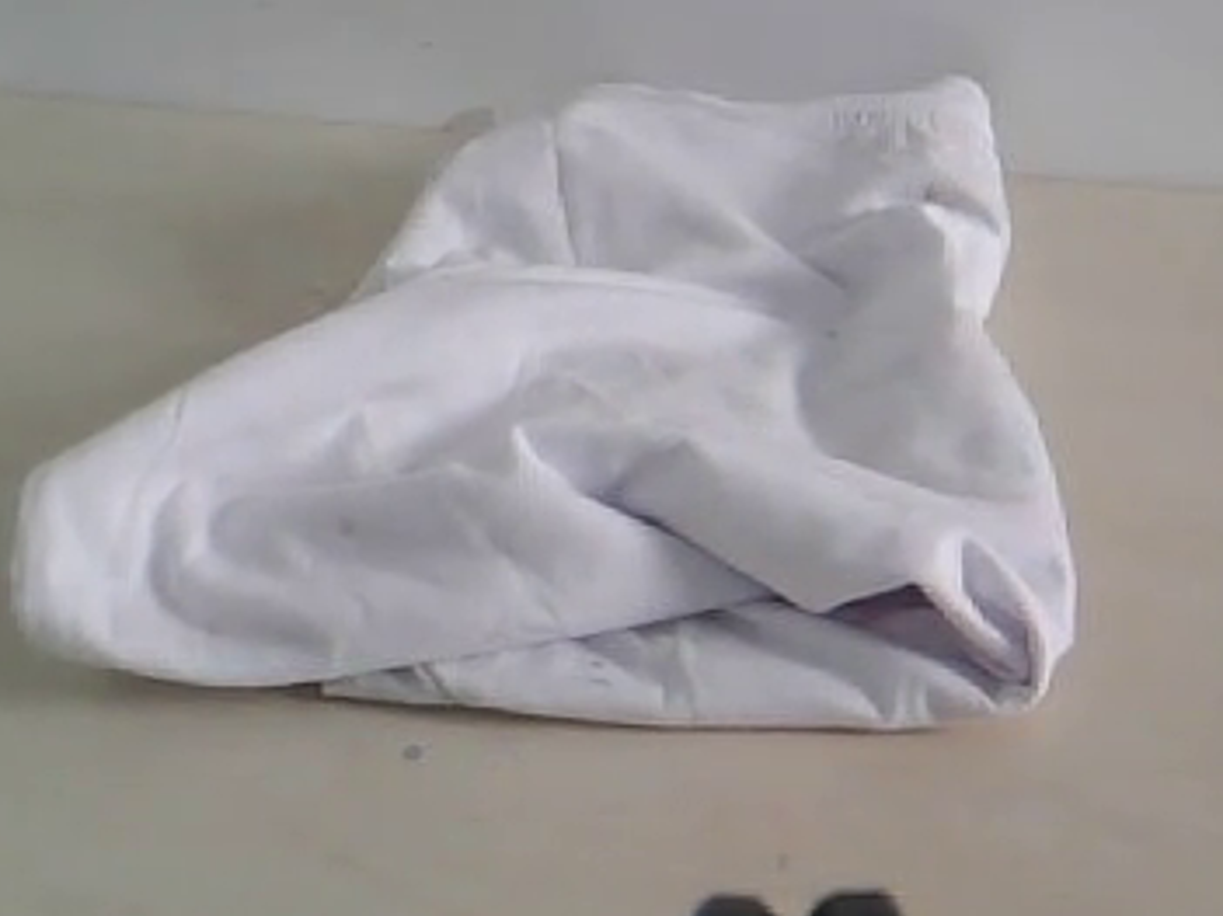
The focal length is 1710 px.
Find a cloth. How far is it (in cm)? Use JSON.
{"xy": [663, 433], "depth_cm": 41.5}
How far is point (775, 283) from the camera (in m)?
0.53
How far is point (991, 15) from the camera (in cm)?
62.8
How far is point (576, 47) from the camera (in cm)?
66.5
